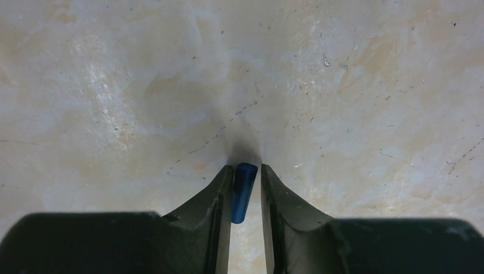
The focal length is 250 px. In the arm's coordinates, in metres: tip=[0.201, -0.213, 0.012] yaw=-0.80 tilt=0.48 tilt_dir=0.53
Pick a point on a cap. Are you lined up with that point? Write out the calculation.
Cap: at (243, 194)
Where the gripper would land: (246, 169)
Gap right in the picture ≈ -0.003 m
Gap up in the picture ≈ -0.016 m
Picture right, in the arm's axes = (cos(yaw), sin(yaw)) = (cos(-0.80), sin(-0.80)) = (0.697, -0.717)
Picture up, in the arm's axes = (-sin(yaw), cos(yaw)) = (0.717, 0.697)
Move = gap right * picture right + gap up * picture up = -0.003 * (0.697, -0.717) + (-0.016) * (0.717, 0.697) = (-0.014, -0.009) m
New position = tip + move = (0.201, -0.213) + (-0.014, -0.009) = (0.187, -0.222) m
Length of the move = sqrt((-0.014)^2 + (-0.009)^2) = 0.017 m
Lined up (within 0.02 m)? 0.017 < 0.02, so yes
